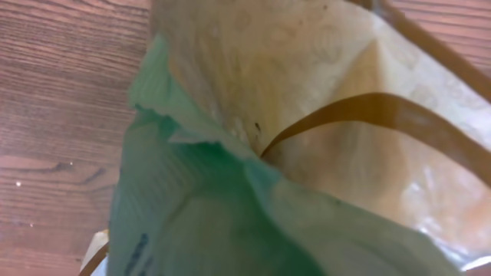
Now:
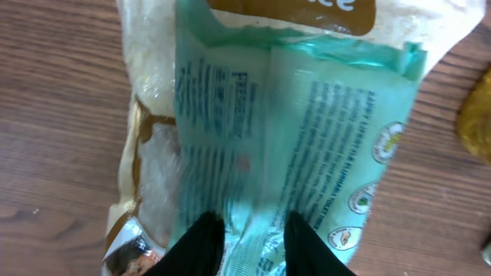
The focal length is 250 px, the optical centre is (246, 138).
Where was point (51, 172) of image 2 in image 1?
[85, 134]
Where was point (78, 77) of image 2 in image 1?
[108, 71]
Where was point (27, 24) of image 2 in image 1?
[77, 37]
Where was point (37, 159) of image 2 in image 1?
[76, 125]
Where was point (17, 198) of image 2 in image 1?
[58, 153]
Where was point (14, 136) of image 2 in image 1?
[61, 109]
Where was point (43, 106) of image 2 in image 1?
[83, 89]
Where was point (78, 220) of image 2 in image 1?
[102, 168]
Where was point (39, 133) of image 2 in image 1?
[78, 107]
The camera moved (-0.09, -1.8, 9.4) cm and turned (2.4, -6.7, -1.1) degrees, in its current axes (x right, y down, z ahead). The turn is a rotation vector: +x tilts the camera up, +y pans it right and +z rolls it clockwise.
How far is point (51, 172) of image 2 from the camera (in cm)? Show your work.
Same point in image 1: (85, 134)
Lens distortion: small
Corrected for the turn = (85, 134) rotated by (-2.4, 6.7, 1.1) degrees = (124, 142)
Shift in x = 124 - 51 = 73 px
Pixels from centre = 124 - 246 = -122 px
Depth = (focal length * move right - pixels from centre * move ahead) / shift = (250 * (-0.09) - (-122) * 9.4) / 73 = (-22.5 - (-1146.8)) / 73 = 1124.3 / 73 = 15.4 cm
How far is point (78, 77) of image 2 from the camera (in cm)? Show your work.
Same point in image 1: (108, 71)
Lens distortion: small
Corrected for the turn = (108, 71) rotated by (-2.4, 6.7, 1.1) degrees = (146, 83)
Shift in x = 146 - 78 = 68 px
Pixels from centre = 146 - 246 = -100 px
Depth = (focal length * move right - pixels from centre * move ahead) / shift = (250 * (-0.09) - (-100) * 9.4) / 68 = (-22.5 - (-940)) / 68 = 917.5 / 68 = 13.5 cm
